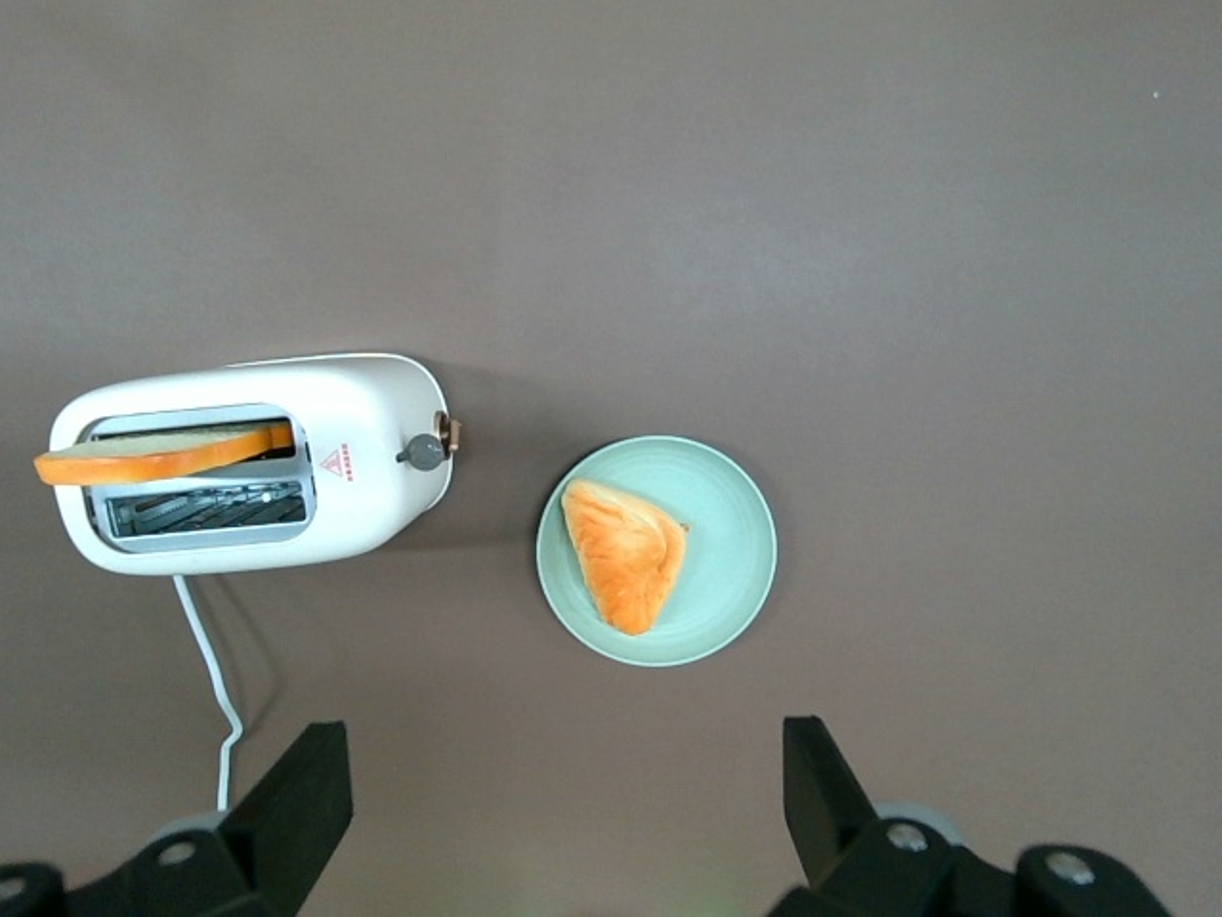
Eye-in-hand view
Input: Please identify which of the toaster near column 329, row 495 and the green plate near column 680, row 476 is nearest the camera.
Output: the toaster
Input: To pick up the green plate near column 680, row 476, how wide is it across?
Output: 19.8 cm
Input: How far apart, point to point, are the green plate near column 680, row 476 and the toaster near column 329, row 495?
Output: 27.6 cm
